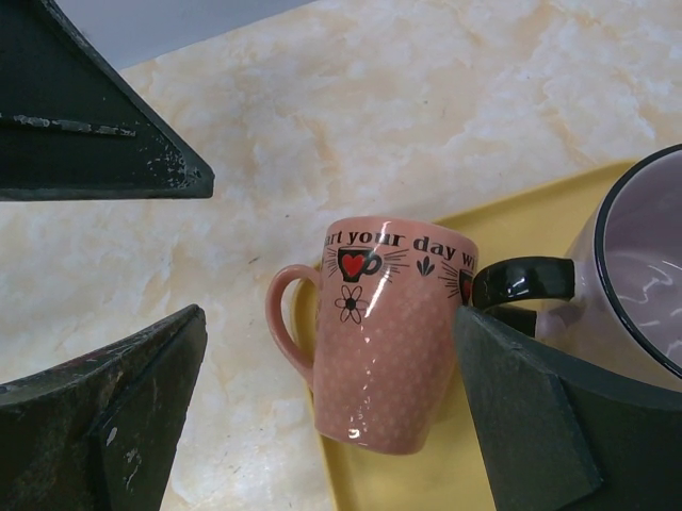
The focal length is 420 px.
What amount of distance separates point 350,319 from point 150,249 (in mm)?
168

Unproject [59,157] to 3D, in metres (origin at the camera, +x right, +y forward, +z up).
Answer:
(-0.092, 0.135, 0.033)

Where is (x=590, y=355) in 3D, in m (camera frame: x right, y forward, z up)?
(0.087, 0.143, -0.033)

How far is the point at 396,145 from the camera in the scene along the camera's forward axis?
10.43 inches

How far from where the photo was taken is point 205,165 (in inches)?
6.57

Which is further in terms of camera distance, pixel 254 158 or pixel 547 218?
pixel 254 158

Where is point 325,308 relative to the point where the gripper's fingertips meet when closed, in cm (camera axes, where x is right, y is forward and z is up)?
(-0.2, 1.9, 0.0)

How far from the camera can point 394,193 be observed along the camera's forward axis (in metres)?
0.252

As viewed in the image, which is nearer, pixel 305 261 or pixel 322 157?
pixel 305 261

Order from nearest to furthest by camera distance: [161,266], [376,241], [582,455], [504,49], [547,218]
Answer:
1. [582,455]
2. [376,241]
3. [547,218]
4. [161,266]
5. [504,49]

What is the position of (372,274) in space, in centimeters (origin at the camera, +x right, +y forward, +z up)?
(1.2, 15.8, -0.6)

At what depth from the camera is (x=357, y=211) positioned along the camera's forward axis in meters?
0.251

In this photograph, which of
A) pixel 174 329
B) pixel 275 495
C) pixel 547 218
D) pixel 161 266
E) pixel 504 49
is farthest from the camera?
pixel 504 49

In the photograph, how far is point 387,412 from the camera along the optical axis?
0.495 ft

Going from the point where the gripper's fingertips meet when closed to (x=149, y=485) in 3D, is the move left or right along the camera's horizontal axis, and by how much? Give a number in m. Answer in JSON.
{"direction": "left", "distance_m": 0.045}

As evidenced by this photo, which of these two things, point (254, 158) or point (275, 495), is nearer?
point (275, 495)

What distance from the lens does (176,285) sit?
253 mm

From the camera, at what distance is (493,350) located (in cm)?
11.4

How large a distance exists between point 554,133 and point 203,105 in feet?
0.794

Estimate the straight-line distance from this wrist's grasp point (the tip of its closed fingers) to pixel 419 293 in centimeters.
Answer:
3.4

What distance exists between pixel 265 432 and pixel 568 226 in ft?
0.629

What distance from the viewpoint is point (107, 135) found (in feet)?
0.470

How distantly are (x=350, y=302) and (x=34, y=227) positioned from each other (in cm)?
26.0

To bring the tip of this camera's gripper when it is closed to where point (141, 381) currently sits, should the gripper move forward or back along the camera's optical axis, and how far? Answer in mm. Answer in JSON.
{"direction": "back", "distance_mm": 49}

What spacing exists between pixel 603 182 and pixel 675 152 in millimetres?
90

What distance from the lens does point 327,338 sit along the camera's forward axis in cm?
16.4

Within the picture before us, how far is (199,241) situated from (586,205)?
226 mm
